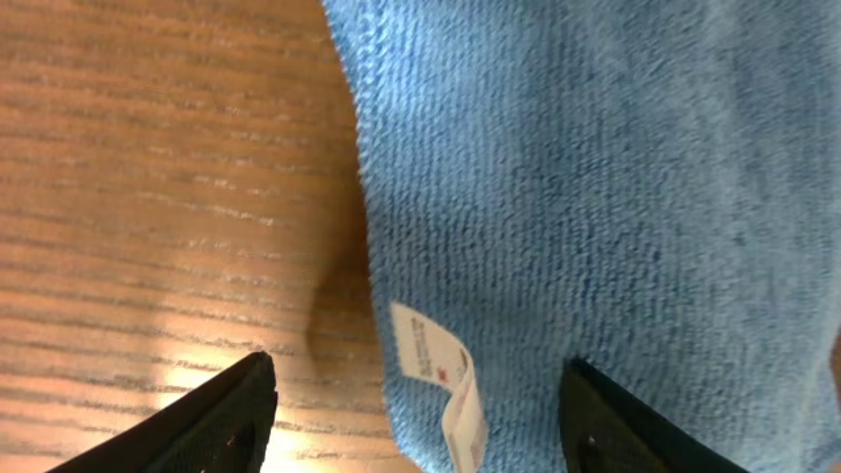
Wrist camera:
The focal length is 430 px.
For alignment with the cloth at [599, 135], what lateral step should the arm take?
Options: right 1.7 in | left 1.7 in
right 1.7 in
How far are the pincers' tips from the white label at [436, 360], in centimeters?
1.3 cm
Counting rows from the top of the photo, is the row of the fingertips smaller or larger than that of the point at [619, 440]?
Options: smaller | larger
smaller
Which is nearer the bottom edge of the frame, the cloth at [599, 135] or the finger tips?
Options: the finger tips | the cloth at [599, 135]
the finger tips
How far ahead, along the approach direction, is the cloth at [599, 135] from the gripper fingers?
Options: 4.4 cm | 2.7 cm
2.7 cm
